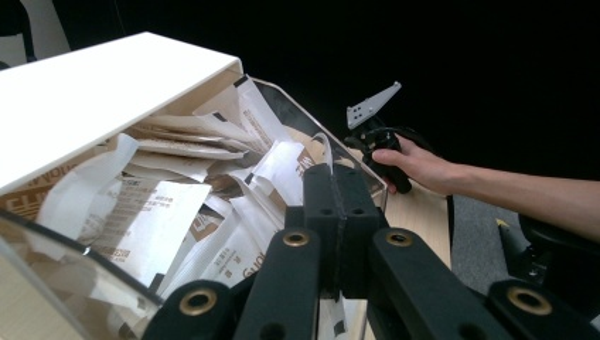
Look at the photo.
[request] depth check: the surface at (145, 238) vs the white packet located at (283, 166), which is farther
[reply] the white packet located at (283, 166)
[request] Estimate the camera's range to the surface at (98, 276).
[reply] 107 millimetres
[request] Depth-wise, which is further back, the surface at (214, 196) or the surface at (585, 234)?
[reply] the surface at (585, 234)
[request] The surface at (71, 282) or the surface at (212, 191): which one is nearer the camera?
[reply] the surface at (71, 282)
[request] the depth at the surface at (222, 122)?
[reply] 154 millimetres
